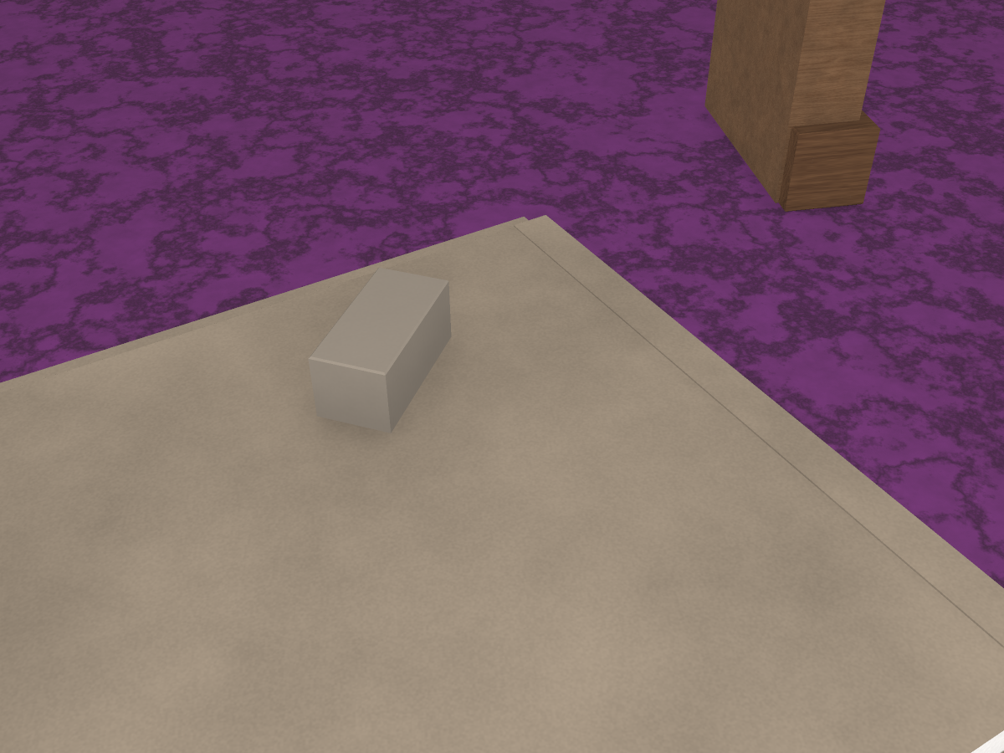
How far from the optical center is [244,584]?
0.742 ft

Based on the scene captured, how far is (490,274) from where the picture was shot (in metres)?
0.316

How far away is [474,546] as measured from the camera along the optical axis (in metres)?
0.234

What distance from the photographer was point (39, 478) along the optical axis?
0.823 ft

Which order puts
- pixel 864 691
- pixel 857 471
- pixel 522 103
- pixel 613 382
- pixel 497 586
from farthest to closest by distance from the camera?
1. pixel 522 103
2. pixel 613 382
3. pixel 857 471
4. pixel 497 586
5. pixel 864 691

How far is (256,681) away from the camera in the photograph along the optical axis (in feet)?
0.681

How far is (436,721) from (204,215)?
105.31 inches

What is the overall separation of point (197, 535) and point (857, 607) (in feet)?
0.461

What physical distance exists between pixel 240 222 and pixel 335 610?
2.590m

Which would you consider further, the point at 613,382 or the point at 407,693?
the point at 613,382

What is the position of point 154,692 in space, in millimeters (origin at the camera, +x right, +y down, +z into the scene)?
(-66, 60, 206)

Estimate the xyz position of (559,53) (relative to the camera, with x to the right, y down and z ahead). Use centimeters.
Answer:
(18.5, -104.6, 350.4)

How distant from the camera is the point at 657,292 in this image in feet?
8.046

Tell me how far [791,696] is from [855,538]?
0.046 m

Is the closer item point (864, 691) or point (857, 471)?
point (864, 691)

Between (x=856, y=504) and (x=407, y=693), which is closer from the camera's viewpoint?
(x=407, y=693)

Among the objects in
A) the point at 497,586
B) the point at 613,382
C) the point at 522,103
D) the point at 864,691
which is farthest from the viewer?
the point at 522,103

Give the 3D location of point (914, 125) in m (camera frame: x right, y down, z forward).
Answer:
(1.174, -0.714, 3.086)

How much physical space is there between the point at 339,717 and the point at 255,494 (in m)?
0.063

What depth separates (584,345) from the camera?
289 mm

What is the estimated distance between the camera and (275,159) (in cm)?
295.7

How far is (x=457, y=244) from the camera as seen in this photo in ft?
1.076

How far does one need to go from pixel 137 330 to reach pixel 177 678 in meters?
2.270
